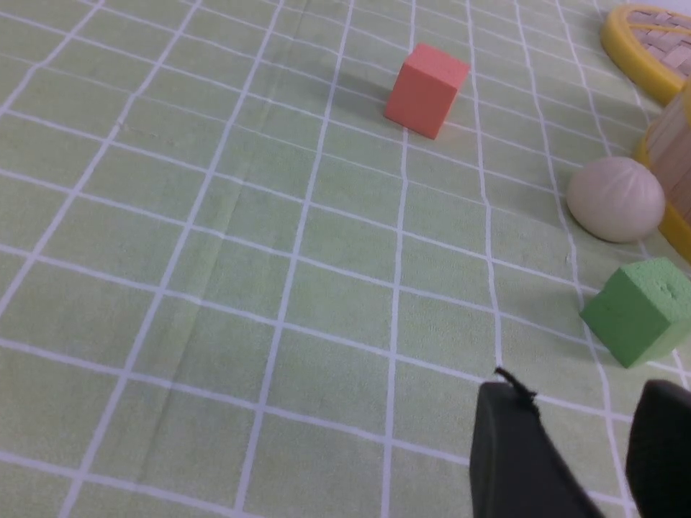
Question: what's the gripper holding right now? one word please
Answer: nothing

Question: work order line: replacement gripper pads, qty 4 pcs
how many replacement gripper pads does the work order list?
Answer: 4 pcs

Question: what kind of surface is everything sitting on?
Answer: it's a flat greenish surface with a grid of pale lines across it.

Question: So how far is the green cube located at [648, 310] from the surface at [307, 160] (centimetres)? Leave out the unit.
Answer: 18.5

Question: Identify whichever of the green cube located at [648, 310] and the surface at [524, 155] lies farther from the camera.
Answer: surface at [524, 155]

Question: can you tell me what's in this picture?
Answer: a red cube, a green cube, a pale rounded object and some yellow-edged items sit on a greenish surface with grid lines, with dark gripper fingers at the bottom.

